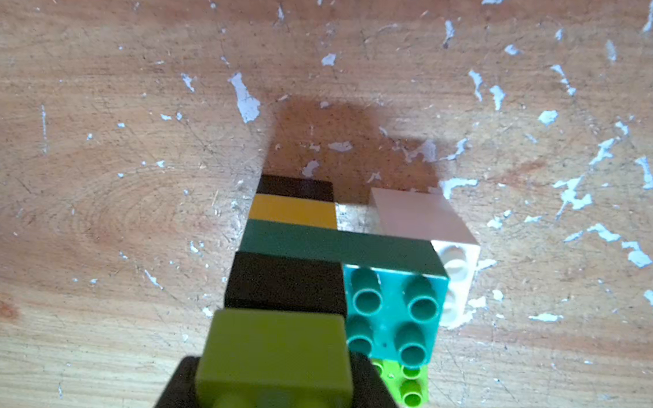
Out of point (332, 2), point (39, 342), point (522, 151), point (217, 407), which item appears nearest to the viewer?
point (217, 407)

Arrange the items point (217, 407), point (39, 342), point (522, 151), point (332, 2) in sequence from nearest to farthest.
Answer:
point (217, 407), point (332, 2), point (522, 151), point (39, 342)

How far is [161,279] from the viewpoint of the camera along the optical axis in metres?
0.192

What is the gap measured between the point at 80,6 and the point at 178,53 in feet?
0.140

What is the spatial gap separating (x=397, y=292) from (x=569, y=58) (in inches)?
4.28

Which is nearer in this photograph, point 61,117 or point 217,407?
point 217,407

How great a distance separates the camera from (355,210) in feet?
0.588

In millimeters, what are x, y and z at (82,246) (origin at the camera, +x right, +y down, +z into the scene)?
(-122, 20, 184)

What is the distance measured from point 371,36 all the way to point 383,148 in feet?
0.143

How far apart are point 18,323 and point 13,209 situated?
0.219 ft

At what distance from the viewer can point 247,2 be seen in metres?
0.141

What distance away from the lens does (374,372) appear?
0.303 feet

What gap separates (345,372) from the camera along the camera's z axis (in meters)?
0.083

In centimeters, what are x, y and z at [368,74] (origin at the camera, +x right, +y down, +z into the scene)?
(1.6, -4.9, 15.5)

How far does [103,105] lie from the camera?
155 mm

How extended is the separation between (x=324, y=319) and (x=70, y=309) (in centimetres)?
17.4

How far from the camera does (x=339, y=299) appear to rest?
10.5cm

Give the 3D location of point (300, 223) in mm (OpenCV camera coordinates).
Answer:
(-10, 6, 138)

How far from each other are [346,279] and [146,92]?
0.109m

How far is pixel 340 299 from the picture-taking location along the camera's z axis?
105 millimetres

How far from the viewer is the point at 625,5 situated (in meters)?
0.149

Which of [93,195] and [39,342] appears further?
[39,342]

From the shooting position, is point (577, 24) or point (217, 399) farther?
point (577, 24)
